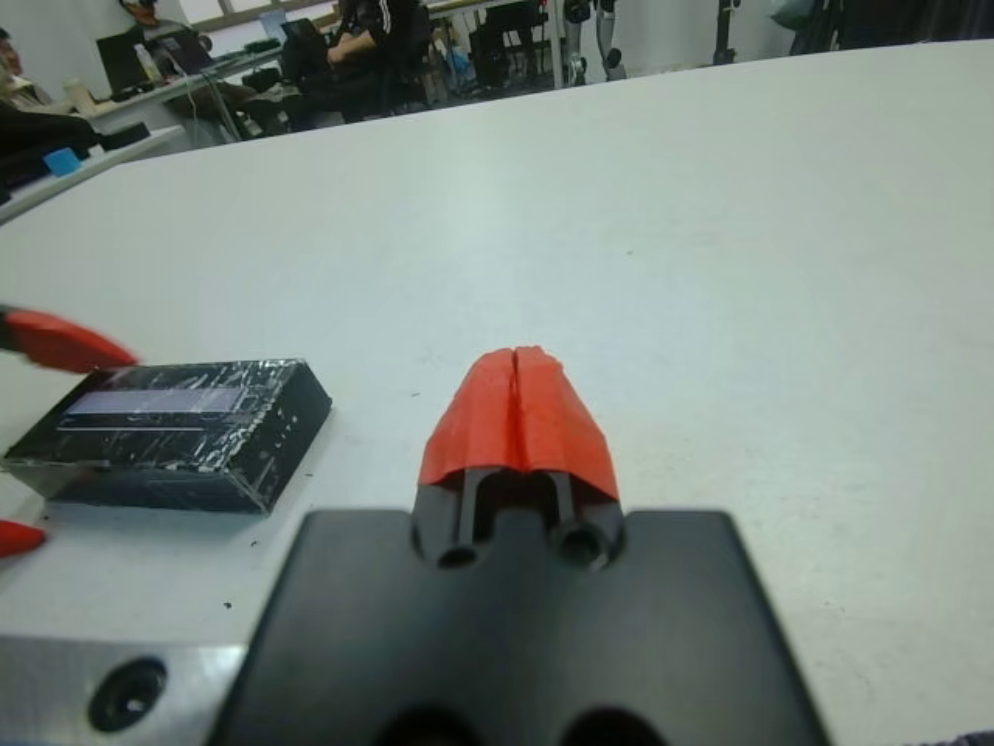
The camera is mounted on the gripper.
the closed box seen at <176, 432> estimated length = 11.2 cm
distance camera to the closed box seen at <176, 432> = 15.8 cm
